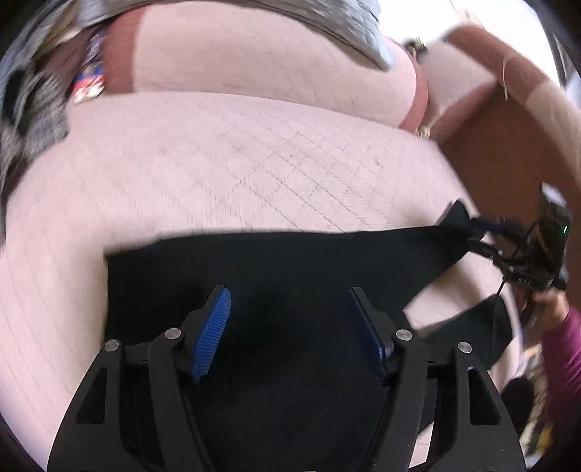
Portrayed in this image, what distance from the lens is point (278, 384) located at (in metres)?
0.137

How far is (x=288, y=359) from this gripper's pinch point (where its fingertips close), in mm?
60

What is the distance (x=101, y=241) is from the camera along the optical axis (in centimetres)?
14.8

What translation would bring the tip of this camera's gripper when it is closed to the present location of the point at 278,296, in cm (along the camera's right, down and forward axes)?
(-0.7, 1.2, 4.5)

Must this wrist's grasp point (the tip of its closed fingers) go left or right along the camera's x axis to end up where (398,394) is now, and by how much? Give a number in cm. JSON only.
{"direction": "right", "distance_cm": 3.3}

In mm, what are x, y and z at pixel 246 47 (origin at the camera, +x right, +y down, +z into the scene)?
(-70, -332, 279)

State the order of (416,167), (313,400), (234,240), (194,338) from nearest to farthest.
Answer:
(194,338) → (313,400) → (234,240) → (416,167)

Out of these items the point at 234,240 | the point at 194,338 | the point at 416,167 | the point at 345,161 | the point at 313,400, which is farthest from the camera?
the point at 416,167

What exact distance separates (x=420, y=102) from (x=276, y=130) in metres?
0.458

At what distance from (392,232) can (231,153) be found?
0.217m

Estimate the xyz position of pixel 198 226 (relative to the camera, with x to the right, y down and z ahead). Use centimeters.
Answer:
(-7.9, -1.0, 18.9)

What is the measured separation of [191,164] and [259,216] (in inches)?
3.87

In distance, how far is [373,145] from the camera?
1.220ft

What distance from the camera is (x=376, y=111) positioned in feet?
1.435

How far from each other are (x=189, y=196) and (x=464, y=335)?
0.371 metres

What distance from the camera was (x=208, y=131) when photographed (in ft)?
0.833

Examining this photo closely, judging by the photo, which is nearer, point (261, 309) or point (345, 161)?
point (261, 309)

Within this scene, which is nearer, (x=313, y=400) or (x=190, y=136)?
(x=313, y=400)

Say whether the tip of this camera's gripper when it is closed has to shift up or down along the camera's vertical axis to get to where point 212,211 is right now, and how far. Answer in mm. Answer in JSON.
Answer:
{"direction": "up", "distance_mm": 59}

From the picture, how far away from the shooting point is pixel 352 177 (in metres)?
0.293

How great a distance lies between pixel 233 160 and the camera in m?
0.240

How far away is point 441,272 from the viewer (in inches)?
9.70

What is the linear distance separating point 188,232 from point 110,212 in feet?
0.281

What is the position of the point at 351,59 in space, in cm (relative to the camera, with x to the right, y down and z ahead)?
(12.8, -35.6, 32.9)

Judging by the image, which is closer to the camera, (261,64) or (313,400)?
(313,400)

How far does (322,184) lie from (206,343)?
0.228 meters

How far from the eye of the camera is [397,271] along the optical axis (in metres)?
0.222
